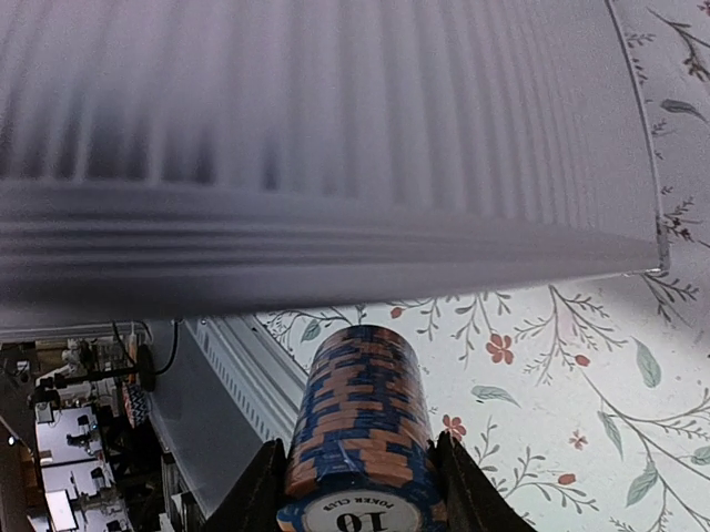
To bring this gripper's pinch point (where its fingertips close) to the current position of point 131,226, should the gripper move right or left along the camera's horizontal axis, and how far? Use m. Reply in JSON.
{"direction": "left", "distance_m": 0.029}

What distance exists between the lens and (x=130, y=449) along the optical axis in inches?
109.75

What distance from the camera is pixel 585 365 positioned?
0.164 meters

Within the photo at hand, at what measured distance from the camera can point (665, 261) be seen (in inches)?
5.34

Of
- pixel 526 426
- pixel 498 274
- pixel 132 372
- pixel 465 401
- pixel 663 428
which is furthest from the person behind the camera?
pixel 132 372

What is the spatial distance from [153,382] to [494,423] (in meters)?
0.774

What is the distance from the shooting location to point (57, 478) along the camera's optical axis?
228.8cm

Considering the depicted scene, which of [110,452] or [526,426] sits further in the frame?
[110,452]

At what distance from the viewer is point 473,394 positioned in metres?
0.211

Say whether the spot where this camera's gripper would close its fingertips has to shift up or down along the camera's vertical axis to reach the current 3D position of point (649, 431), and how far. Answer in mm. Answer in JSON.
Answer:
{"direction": "down", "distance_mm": 31}

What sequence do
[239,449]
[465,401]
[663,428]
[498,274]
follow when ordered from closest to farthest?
[498,274] → [663,428] → [465,401] → [239,449]

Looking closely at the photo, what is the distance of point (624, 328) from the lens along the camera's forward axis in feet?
0.492

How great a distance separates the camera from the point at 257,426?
0.389 metres

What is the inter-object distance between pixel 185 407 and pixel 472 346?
0.559m

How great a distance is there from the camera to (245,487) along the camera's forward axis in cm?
6.8

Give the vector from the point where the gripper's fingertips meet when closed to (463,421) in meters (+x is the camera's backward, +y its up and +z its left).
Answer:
(-0.121, -0.045, -0.064)

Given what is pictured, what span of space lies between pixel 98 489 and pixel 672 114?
393.0 cm

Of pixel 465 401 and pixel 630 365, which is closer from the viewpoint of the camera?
pixel 630 365

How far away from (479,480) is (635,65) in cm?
19.8

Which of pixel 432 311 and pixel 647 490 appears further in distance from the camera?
pixel 432 311

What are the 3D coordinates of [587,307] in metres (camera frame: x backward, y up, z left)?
(-0.164, -0.022, -0.115)

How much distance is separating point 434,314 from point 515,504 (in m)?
0.133

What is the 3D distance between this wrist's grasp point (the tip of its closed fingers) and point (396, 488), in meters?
0.026

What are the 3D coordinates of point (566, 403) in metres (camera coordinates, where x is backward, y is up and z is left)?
(-0.169, -0.074, -0.110)

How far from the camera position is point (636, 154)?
96 millimetres

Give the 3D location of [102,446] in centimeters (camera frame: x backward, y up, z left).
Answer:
(-267.8, -168.8, 235.3)

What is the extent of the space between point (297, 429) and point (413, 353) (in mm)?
51
